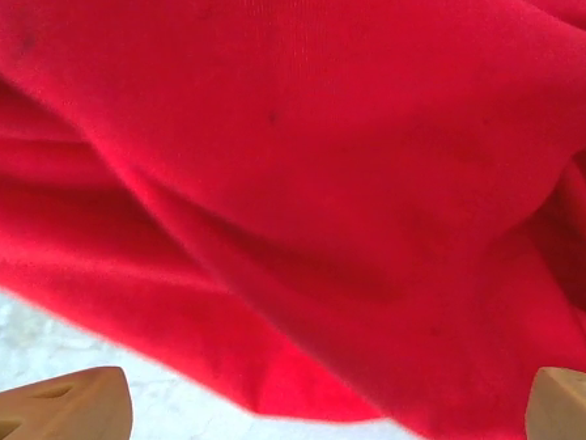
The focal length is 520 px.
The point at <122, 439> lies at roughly 10 centimetres from the camera.
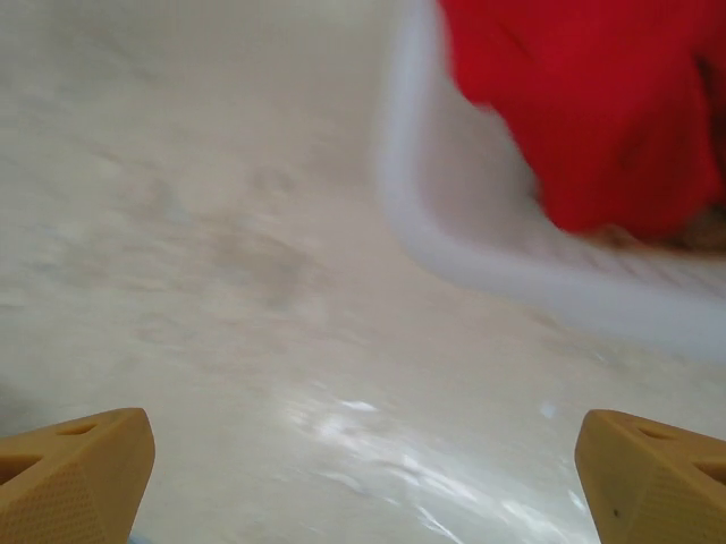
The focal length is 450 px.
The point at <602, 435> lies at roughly 8 centimetres from the camera.
